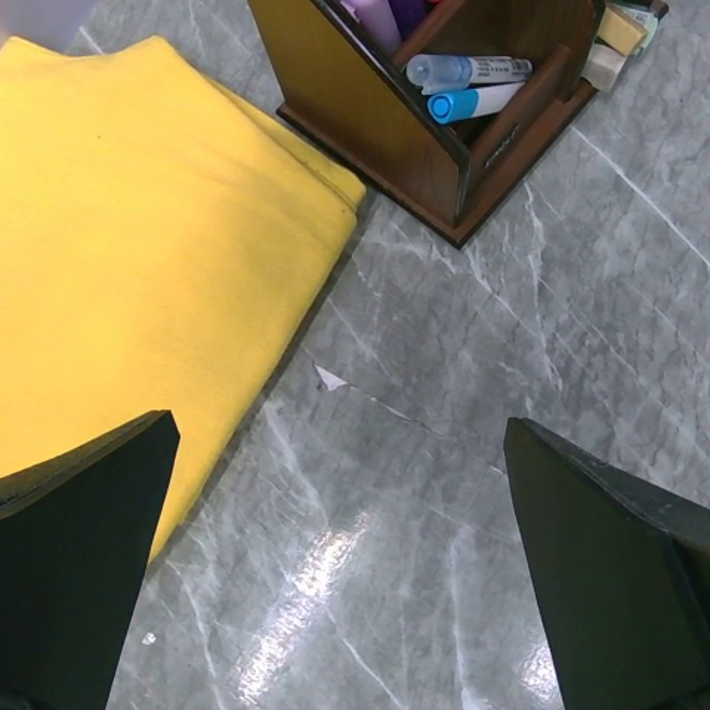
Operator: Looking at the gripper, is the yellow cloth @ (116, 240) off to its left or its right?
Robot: From what I can see, left.
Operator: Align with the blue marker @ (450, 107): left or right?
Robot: Right, no doubt.
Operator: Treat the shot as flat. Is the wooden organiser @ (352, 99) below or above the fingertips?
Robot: In the shot, the wooden organiser @ (352, 99) is above the fingertips.
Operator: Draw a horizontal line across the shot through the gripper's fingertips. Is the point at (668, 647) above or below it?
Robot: In the shot, the point at (668, 647) is below the gripper's fingertips.
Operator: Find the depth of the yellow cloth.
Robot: Around 0.336 metres.
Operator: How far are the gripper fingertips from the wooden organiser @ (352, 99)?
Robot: The gap is 0.195 metres.
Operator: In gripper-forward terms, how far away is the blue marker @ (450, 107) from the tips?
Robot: About 0.158 metres.
